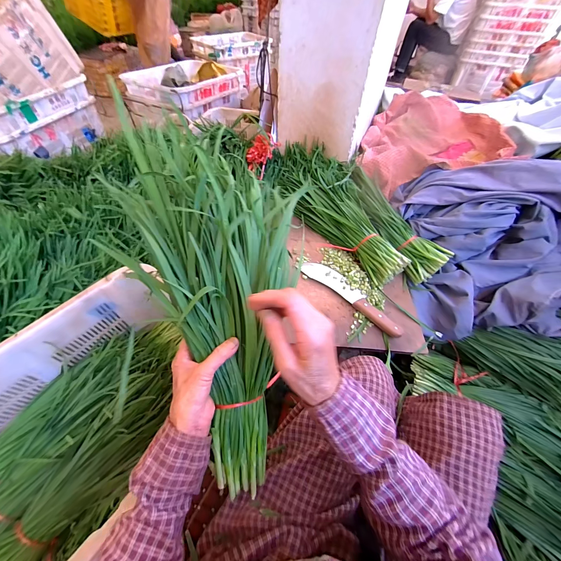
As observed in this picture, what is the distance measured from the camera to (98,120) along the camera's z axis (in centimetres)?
148.5

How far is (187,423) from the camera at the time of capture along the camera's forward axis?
28.7cm

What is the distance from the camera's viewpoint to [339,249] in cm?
69.6

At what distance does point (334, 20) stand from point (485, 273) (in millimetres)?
733

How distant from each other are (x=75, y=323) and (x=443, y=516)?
0.790m

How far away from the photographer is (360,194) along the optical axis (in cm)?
74.8

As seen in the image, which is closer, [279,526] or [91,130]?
[279,526]

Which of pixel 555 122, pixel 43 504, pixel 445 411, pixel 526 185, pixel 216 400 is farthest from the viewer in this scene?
pixel 555 122

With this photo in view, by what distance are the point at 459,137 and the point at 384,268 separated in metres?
0.822

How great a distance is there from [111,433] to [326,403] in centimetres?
55.0

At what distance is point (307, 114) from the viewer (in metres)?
0.774

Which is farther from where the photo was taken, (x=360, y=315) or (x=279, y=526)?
(x=360, y=315)

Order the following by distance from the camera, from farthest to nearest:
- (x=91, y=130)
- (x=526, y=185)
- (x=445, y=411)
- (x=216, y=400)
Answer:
(x=91, y=130) > (x=526, y=185) > (x=445, y=411) > (x=216, y=400)

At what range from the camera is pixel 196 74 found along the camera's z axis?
1722mm

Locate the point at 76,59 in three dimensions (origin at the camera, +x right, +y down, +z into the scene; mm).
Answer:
(-1084, -1175, 1309)

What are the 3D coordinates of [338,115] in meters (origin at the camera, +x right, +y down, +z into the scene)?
(0.176, -0.499, 0.745)

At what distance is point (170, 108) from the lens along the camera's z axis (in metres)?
1.413

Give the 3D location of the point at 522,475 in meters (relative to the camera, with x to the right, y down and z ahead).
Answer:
(0.506, 0.408, 0.516)

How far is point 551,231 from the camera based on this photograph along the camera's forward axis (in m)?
0.578

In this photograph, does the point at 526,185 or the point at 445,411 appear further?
the point at 526,185

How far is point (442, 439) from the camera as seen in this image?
1.276 feet

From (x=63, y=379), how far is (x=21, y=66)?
1.461 meters

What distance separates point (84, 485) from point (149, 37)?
9.105 ft
